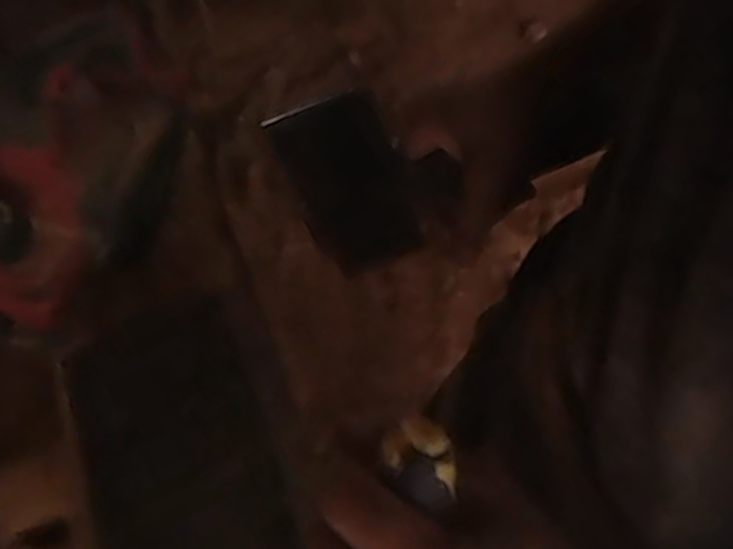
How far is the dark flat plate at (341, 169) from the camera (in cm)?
45.2
